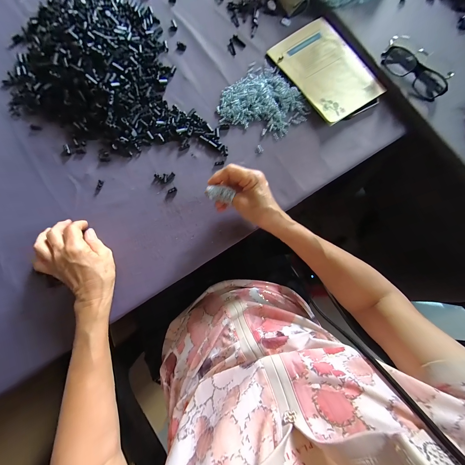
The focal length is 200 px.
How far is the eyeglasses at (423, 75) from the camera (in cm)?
37.5
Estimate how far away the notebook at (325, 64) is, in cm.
39.3
